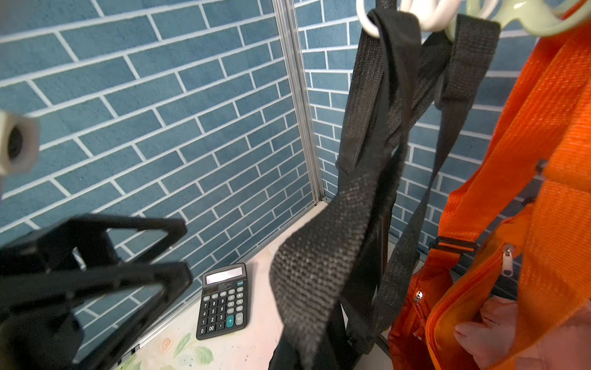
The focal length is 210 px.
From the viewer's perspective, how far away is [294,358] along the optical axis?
2.53 inches

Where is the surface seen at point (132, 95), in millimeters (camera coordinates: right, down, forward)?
(-291, -158, 364)

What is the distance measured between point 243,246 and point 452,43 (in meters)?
0.640

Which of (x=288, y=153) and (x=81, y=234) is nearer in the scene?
(x=81, y=234)

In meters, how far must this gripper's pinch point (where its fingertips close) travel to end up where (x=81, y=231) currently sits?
0.131

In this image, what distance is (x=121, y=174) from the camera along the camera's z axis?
392 millimetres

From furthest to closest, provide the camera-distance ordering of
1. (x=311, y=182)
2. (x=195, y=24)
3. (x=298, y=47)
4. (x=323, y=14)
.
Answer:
(x=311, y=182), (x=298, y=47), (x=323, y=14), (x=195, y=24)

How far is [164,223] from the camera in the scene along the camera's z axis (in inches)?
6.86

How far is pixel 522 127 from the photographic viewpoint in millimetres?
155

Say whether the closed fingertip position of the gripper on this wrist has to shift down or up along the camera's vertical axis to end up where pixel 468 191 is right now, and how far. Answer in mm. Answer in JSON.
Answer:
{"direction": "up", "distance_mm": 51}

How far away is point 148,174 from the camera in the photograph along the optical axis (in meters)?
0.420

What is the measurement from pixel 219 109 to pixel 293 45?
0.227 meters

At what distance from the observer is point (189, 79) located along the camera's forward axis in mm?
408

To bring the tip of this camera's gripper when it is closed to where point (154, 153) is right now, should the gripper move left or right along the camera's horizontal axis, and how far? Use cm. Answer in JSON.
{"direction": "left", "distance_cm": 28.8}

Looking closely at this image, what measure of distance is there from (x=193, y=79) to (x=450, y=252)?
1.736 feet

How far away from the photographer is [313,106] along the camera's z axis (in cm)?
57.2

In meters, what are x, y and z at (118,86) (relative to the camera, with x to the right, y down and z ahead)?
(-0.303, -0.165, 0.349)

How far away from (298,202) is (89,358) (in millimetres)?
658

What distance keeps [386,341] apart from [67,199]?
2.041 ft

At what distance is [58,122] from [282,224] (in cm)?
55.5

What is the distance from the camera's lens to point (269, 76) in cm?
50.8

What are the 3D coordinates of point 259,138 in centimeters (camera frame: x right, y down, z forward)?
(-10.3, -13.1, 55.2)

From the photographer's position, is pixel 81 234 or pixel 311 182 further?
pixel 311 182

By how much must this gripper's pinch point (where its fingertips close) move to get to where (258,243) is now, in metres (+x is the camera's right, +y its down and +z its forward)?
(-0.131, 0.110, 0.596)

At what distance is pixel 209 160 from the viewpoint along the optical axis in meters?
0.488

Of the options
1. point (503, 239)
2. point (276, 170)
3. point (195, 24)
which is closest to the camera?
point (503, 239)

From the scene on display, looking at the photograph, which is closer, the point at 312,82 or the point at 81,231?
the point at 81,231
